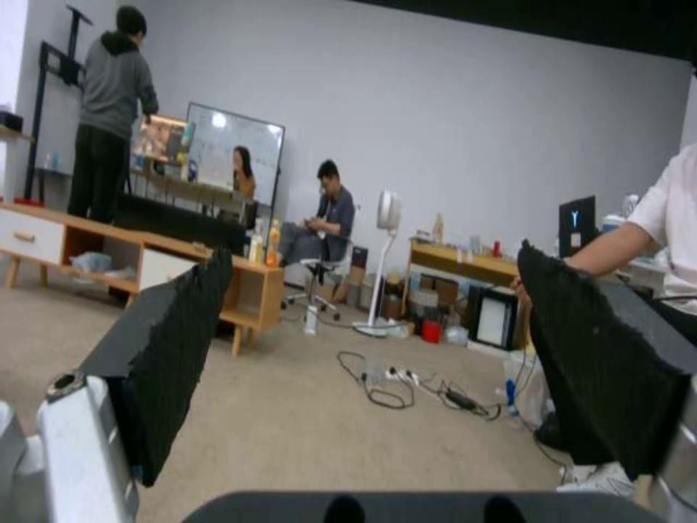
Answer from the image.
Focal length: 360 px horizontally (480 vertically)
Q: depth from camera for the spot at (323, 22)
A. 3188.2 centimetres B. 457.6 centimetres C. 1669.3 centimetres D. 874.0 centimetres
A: B
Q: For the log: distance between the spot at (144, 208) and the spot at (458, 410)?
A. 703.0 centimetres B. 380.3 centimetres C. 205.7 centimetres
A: C
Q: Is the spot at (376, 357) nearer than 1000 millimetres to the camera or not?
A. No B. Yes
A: A
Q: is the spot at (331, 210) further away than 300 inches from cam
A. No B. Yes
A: A
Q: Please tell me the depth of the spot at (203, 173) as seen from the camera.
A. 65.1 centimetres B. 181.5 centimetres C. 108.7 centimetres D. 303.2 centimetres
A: D
